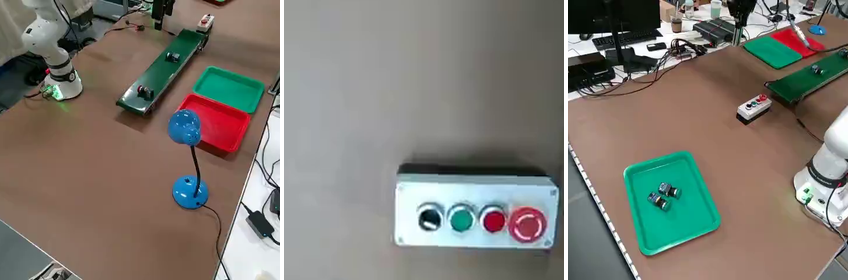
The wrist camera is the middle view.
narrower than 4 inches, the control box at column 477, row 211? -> Yep.
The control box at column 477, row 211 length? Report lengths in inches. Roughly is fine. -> About 7 inches.
